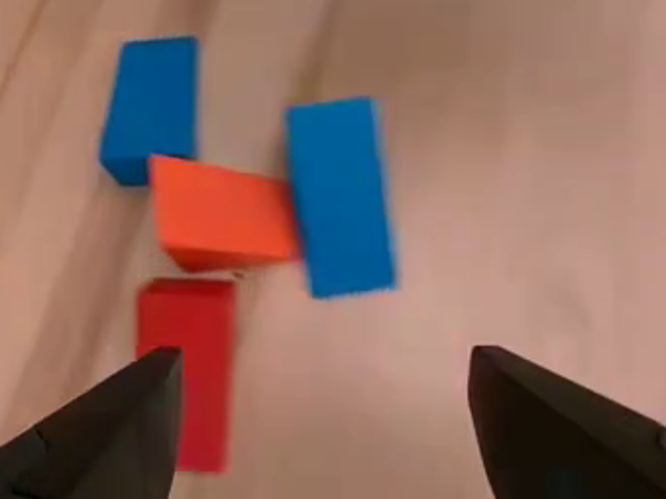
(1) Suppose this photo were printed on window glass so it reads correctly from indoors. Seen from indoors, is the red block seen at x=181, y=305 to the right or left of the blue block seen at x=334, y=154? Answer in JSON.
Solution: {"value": "left"}
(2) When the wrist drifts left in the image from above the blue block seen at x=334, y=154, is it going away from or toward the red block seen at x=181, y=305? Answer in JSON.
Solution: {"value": "toward"}
